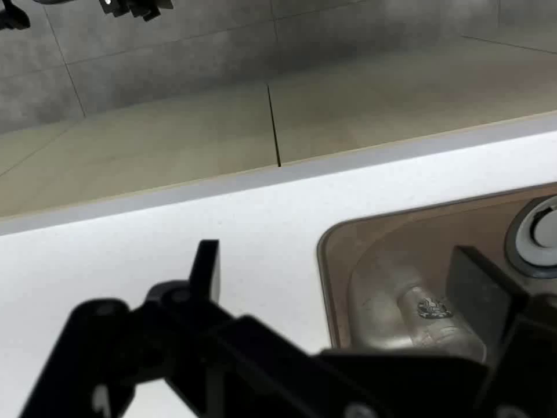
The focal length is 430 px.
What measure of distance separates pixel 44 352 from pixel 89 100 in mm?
875

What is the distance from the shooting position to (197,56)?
114.6cm

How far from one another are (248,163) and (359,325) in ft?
1.289

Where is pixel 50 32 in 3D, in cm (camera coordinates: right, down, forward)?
(-60.8, -47.0, 111.0)

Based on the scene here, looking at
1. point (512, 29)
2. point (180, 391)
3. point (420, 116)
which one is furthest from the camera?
point (512, 29)

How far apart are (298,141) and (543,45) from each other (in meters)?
0.566

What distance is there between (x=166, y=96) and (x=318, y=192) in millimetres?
891

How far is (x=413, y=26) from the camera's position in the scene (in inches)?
44.52

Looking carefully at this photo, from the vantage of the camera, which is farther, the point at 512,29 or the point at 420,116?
the point at 512,29

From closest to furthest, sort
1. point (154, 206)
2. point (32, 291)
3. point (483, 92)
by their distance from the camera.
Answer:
point (154, 206), point (32, 291), point (483, 92)

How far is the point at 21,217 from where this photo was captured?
47.5 centimetres

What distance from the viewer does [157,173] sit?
56.5cm

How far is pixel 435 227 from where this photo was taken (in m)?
0.692

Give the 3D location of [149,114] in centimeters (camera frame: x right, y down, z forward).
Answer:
(-30.7, -22.7, 100.3)

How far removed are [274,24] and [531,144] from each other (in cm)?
85.1

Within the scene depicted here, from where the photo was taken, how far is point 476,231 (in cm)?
70.3

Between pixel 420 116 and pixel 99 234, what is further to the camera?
pixel 420 116

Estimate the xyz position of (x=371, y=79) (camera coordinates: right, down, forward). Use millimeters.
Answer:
(185, -260, 864)

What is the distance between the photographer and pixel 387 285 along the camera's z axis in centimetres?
73.2

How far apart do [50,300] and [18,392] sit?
0.553ft

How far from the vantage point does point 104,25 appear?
3.630 feet

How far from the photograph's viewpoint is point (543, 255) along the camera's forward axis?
76.0 centimetres

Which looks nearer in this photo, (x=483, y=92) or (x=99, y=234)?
(x=99, y=234)
